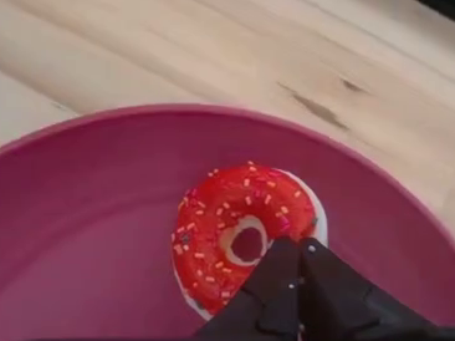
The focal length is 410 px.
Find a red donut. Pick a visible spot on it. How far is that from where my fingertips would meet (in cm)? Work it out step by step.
Where the fingertips would meet: pixel (296, 256), depth ≈ 10.9 cm
Red donut: pixel (250, 196), depth ≈ 11.9 cm
Ahead = object depth - fingertip depth = 11.9 - 10.9 = 1.0 cm
Right of the fingertips ≈ -1.2 cm
Down from the fingertips ≈ -1.6 cm
Total distance = sqrt(ahead^2 + right^2 + down^2) = sqrt(1.0^2 + (-1.2)^2 + (-1.6)^2) = 2.2 cm
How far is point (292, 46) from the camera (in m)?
0.173
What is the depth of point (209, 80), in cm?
16.1
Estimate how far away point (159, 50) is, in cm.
16.1
